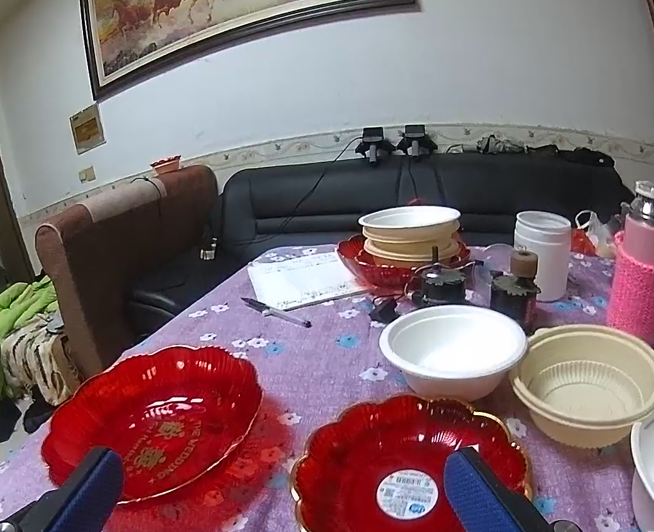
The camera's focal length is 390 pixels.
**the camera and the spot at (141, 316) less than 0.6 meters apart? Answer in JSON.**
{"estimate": false}

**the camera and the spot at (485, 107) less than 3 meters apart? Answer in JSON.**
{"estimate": true}

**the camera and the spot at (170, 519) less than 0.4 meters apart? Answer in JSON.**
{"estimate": true}

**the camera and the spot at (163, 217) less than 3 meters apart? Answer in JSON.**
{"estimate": true}

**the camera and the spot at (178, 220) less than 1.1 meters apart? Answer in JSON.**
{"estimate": false}

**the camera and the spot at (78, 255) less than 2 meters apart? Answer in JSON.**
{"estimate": true}

